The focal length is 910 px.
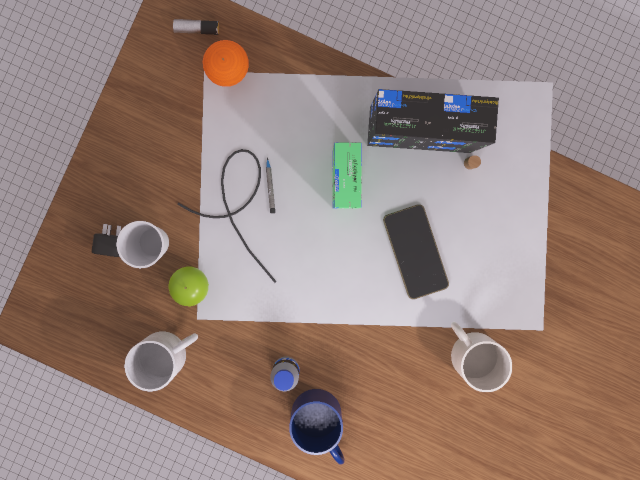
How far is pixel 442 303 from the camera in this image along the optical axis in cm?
145.6

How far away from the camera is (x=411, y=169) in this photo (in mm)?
1450

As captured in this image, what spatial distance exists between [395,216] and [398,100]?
0.258 m

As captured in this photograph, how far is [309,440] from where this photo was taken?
4.697 feet

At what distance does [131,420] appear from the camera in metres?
2.113

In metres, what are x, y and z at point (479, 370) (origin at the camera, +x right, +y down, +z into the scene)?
(0.255, 0.208, 1.455)

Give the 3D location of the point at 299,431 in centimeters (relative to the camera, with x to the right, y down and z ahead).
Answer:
(-3.3, 30.5, 144.9)

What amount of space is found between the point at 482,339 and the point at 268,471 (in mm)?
912

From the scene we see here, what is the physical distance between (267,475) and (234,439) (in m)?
0.693

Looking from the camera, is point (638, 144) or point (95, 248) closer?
point (95, 248)

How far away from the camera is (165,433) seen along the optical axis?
6.936 feet

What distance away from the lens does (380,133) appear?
123.7 cm

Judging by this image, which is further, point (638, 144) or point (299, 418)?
point (638, 144)

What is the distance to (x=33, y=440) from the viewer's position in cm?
211.4

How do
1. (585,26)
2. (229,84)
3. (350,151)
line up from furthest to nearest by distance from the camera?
1. (585,26)
2. (229,84)
3. (350,151)

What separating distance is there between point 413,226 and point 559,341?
299mm

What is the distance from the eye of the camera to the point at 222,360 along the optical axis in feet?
4.786

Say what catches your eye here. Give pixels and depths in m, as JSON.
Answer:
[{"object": "pen", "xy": [270, 187], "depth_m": 1.442}, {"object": "mug", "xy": [480, 361], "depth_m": 1.455}]
